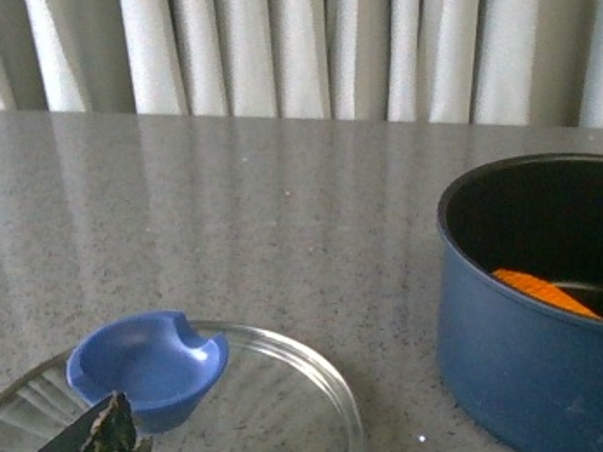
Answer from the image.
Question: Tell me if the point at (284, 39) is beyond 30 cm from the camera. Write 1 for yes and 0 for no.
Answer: 1

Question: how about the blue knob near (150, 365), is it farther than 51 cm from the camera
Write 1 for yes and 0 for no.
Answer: 0

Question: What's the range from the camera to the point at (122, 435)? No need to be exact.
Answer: Approx. 9 cm.

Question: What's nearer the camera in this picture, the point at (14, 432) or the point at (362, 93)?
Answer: The point at (14, 432).

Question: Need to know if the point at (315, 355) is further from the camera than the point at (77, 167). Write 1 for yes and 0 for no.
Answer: 0

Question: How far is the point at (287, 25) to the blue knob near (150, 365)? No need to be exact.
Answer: Approx. 45 cm.

